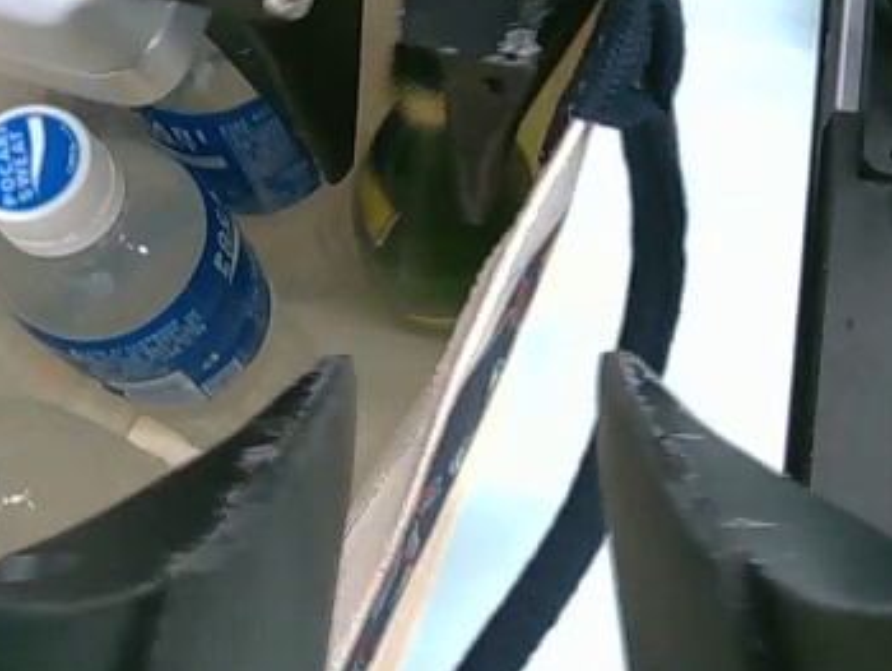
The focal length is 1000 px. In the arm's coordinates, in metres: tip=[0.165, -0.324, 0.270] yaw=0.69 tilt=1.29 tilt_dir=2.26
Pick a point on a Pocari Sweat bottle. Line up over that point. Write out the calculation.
Pocari Sweat bottle: pixel (123, 266)
Where the gripper would land: (493, 567)
Offset right in the picture ~ -0.091 m
Offset up in the picture ~ 0.055 m
Picture right, in the arm's axes = (cos(yaw), sin(yaw)) = (cos(0.69), sin(0.69)) = (0.771, 0.637)
Picture up, in the arm's axes = (-sin(yaw), cos(yaw)) = (-0.637, 0.771)
Move = offset right * picture right + offset up * picture up = -0.091 * (0.771, 0.637) + 0.055 * (-0.637, 0.771) = (-0.105, -0.016) m
Goal = tip + move = (0.165, -0.324) + (-0.105, -0.016) = (0.060, -0.340) m
Distance to move = sqrt((-0.105)**2 + (-0.016)**2) = 0.106 m
Lined up already (within 0.02 m)? 0.106 >= 0.02, so no
